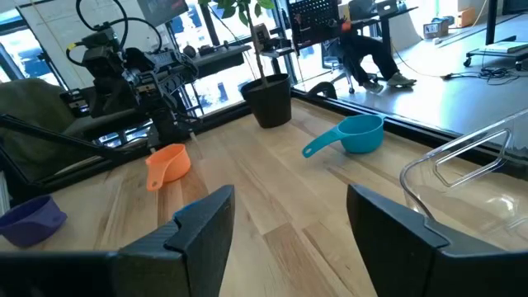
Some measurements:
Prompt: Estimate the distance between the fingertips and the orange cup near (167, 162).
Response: About 0.449 m from the orange cup near (167, 162).

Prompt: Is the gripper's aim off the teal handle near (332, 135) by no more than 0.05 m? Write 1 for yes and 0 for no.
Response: 0

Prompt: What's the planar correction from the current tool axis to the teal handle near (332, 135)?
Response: You'd move 0.089 m right and 0.071 m down.

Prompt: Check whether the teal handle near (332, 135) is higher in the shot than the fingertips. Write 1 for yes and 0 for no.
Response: 1.

